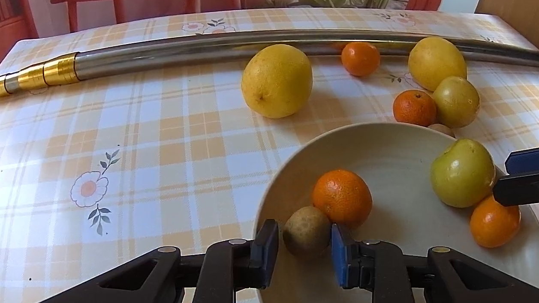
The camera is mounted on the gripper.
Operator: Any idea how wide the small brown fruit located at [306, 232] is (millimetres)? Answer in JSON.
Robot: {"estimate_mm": 25}
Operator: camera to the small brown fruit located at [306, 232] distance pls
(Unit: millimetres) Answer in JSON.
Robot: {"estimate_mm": 151}
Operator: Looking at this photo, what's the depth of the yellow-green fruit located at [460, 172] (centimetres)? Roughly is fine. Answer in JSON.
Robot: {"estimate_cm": 19}
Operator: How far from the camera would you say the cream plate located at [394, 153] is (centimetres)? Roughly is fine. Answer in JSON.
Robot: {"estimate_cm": 23}
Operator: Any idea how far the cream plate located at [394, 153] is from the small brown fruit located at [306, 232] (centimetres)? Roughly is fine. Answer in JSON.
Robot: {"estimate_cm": 11}
